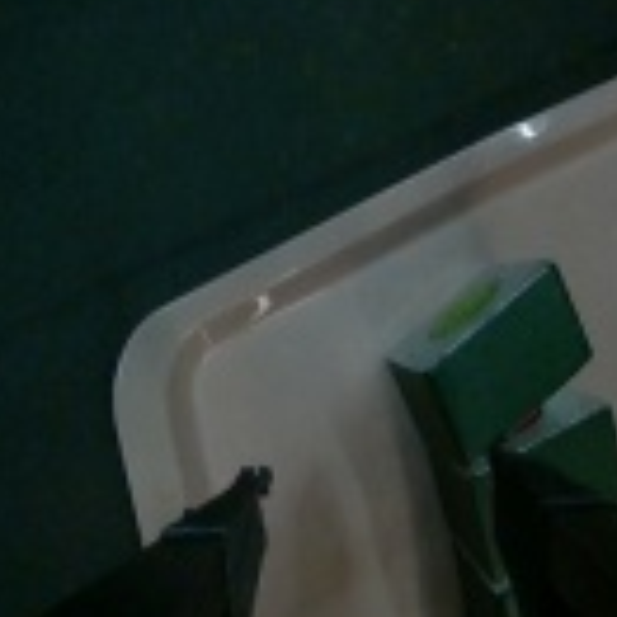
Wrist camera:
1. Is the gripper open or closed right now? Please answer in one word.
Open
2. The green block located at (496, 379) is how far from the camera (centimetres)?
17.5cm
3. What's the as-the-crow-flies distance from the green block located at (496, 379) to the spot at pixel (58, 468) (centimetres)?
11.4cm
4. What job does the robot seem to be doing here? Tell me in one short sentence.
It seems to be reaching for small boxes to pick them up.
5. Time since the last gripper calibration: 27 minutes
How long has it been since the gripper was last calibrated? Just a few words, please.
27 minutes
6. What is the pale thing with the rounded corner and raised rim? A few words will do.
A shallow plastic tray or bin
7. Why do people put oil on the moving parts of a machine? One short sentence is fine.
Oil reduces friction and wear between the moving parts.
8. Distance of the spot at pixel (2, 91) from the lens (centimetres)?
19.0cm
